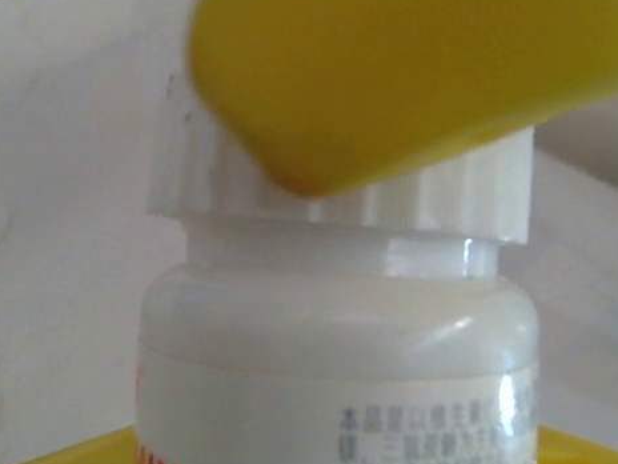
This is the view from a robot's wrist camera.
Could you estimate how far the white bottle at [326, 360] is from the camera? 4.9 cm.
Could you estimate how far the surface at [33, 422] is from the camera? 25.7 cm.
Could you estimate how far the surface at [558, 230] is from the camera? 49.2 cm.
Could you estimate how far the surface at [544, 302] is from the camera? 41.8 cm.
